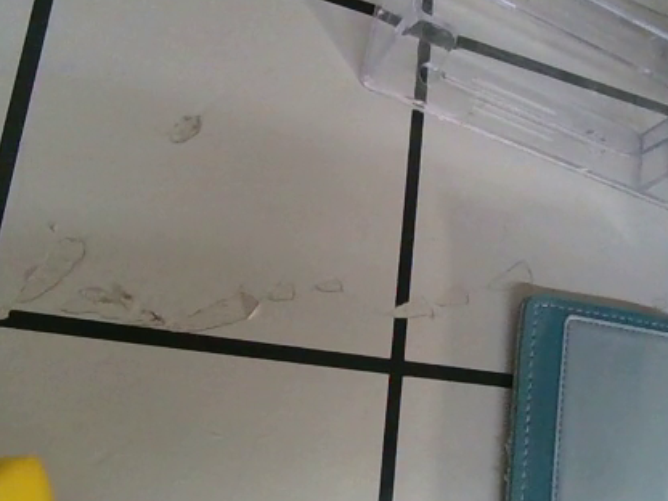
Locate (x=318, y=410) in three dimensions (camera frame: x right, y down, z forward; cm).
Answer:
(-0.4, 3.9, 15.7)

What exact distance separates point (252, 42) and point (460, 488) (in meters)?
0.130

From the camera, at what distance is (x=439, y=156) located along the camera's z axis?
182mm

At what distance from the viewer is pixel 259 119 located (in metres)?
0.165

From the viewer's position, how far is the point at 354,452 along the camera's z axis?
0.158 m

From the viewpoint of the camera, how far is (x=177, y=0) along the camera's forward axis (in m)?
0.163

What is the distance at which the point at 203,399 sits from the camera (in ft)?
0.485

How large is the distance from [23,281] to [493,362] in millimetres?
120

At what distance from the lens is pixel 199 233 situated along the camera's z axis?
155 millimetres

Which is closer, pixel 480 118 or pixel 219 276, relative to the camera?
pixel 219 276

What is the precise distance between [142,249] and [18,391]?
0.131ft

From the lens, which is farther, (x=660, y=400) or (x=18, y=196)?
(x=660, y=400)

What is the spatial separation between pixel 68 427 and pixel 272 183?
0.074 metres

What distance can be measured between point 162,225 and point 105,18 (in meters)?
0.053

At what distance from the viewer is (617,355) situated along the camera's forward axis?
182 millimetres

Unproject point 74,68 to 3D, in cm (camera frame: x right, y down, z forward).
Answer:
(-6.1, -4.3, 15.2)

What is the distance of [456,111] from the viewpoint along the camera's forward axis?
187mm

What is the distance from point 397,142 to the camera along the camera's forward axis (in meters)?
0.178

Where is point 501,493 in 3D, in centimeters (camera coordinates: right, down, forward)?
(4.5, 6.6, 16.9)

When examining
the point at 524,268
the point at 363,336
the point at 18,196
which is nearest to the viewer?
the point at 18,196

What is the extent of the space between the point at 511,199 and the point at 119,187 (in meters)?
0.110

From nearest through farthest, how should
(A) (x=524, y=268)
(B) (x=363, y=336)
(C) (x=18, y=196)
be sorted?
(C) (x=18, y=196) < (B) (x=363, y=336) < (A) (x=524, y=268)
